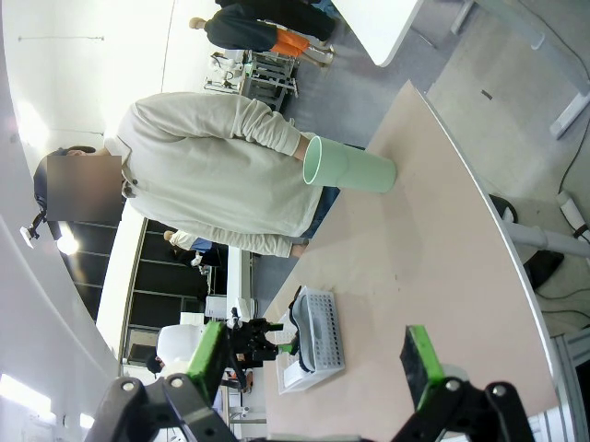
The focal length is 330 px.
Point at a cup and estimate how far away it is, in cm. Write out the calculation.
Pixel: (350, 169)
Edges: (304, 157), (393, 183)
Span in the image = √((393 - 304)² + (183 - 157)²) = 93 px
Physical span ≈ 17.2 cm
Depth = focal length × physical span / span in the image = 330 × 17.2 / 93 = 61.0 cm
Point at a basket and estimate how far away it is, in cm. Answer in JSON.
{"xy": [324, 342], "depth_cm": 70.0}
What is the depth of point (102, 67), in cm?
414.1
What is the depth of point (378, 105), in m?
2.425
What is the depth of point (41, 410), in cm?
180.4
